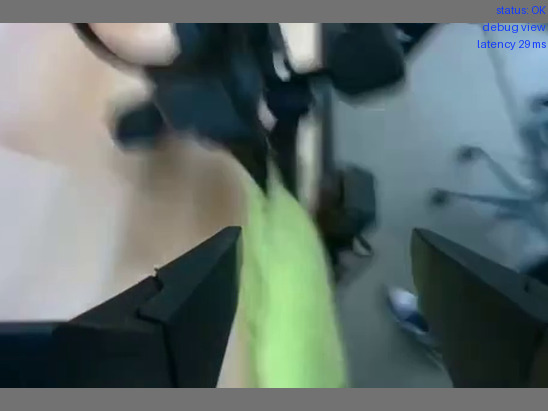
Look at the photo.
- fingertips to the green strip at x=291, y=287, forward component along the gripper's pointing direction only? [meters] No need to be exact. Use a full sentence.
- Counting only the direction the gripper points, the green strip at x=291, y=287 is ahead of the jaw tips by 0.12 m.
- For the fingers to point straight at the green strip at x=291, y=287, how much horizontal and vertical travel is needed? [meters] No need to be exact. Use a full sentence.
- To aim the arm at the green strip at x=291, y=287, jog it 0.01 m left and 0.10 m down.
